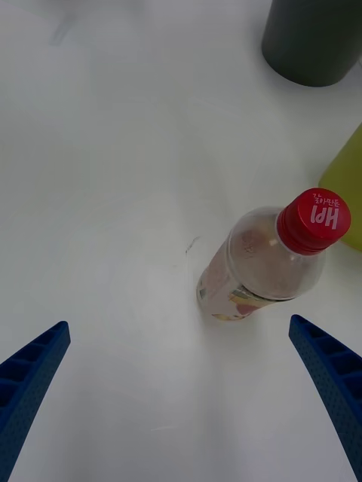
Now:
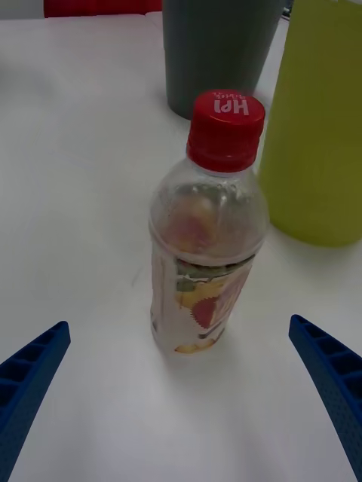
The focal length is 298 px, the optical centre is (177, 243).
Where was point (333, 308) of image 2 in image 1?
[348, 312]
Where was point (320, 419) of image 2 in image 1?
[303, 390]
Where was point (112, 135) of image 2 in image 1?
[197, 78]
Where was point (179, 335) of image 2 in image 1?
[220, 310]
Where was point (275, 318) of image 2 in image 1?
[297, 307]
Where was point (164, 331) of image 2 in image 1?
[209, 303]
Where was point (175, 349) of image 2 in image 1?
[212, 314]
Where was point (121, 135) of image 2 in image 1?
[206, 80]
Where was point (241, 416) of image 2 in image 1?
[247, 372]
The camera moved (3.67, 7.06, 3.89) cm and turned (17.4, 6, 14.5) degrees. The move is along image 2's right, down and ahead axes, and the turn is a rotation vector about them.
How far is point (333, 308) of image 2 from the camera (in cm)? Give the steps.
In image 1: (348, 312)
Lens distortion: small
With the camera's turn undone = (348, 312) rotated by (-17.4, -6, -14.5) degrees = (347, 364)
Parallax in y = 364 - 308 = 56 px
Pixels from centre = 364 - 243 = 121 px
Depth = (focal length * move down - pixels from centre * move ahead) / parallax = (298 * 7.06 - 121 * 3.89) / 56 = (2103.88 - 470.69) / 56 = 1633.19 / 56 = 29.2 cm
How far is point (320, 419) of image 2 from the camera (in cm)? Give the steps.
In image 1: (303, 390)
Lens distortion: small
With the camera's turn undone = (303, 390) rotated by (-17.4, -6, -14.5) degrees = (339, 471)
Parallax in y = 471 - 419 = 52 px
Pixels from centre = 471 - 243 = 228 px
Depth = (focal length * move down - pixels from centre * move ahead) / parallax = (298 * 7.06 - 228 * 3.89) / 52 = (2103.88 - 886.92) / 52 = 1216.96 / 52 = 23.4 cm
